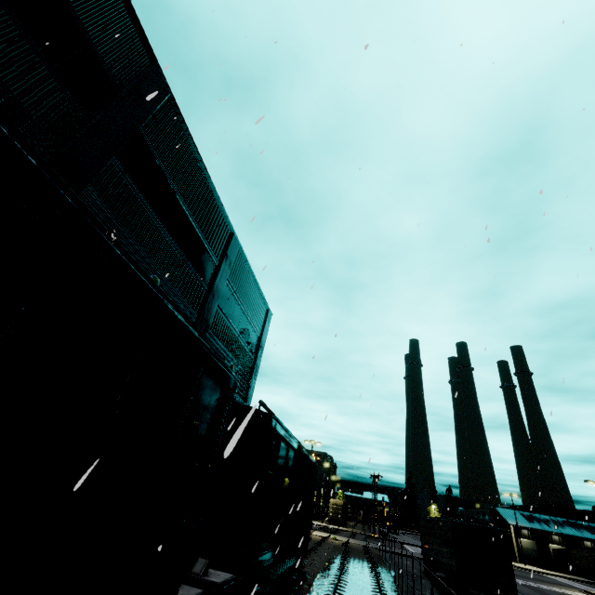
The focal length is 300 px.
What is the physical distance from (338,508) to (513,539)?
99.6ft

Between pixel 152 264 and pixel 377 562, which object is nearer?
pixel 152 264

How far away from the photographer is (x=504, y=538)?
15.6 m

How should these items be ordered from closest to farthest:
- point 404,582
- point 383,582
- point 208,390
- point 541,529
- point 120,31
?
point 208,390 < point 120,31 < point 383,582 < point 404,582 < point 541,529

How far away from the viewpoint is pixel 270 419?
841cm

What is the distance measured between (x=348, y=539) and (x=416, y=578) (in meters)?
13.5

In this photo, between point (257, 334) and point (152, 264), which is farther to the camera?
point (257, 334)

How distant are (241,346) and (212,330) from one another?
391 centimetres

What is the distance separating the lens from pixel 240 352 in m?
18.8

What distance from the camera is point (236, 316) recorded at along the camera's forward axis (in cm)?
1838

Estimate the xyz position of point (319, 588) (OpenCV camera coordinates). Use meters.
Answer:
(0.99, 13.19, 13.51)

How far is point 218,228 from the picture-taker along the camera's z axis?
1555 cm

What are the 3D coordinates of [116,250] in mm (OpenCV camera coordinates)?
(-1808, -469, 2975)

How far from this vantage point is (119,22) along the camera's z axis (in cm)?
921

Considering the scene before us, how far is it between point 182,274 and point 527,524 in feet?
244

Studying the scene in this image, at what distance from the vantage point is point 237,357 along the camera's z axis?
18406 mm

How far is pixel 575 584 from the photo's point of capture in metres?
38.6

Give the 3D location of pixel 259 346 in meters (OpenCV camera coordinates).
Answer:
(-2.73, 3.54, 21.59)

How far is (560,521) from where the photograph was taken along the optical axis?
55.8 metres

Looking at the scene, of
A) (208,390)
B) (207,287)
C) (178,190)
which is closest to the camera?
(208,390)

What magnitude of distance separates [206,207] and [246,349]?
9.50 metres

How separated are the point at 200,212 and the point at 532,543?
81315mm

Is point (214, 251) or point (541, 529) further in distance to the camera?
point (541, 529)
